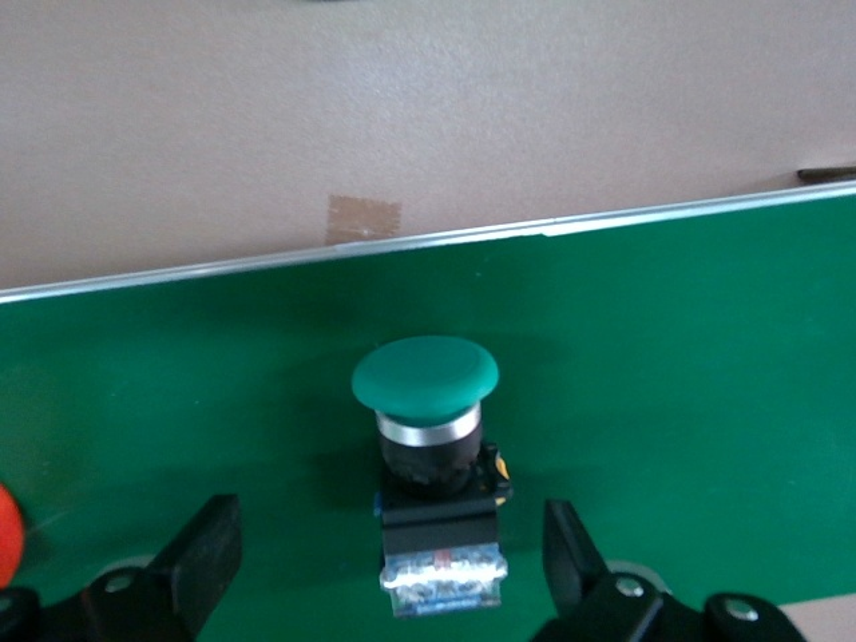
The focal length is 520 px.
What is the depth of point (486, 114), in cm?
20.4
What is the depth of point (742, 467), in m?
0.173
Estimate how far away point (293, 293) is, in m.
0.147
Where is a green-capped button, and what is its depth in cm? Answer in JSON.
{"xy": [417, 380], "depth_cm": 14.1}
